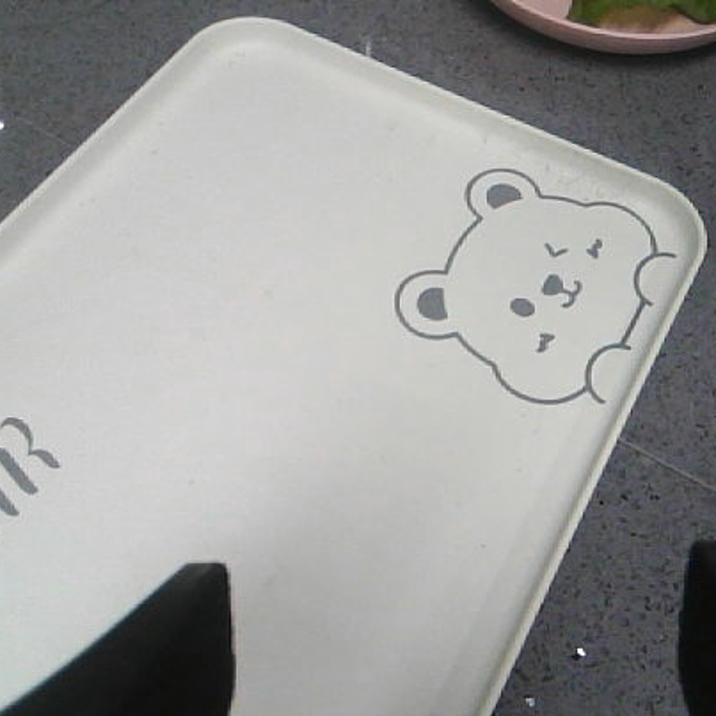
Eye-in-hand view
Operator: Relative to the pink plate at x=612, y=43, which way is the tray at x=320, y=329 in the photo: right or left?
Robot: left
Operator: With respect to the pink plate at x=612, y=43, does the tray at x=320, y=329 appear down or up in the frame?
Robot: down
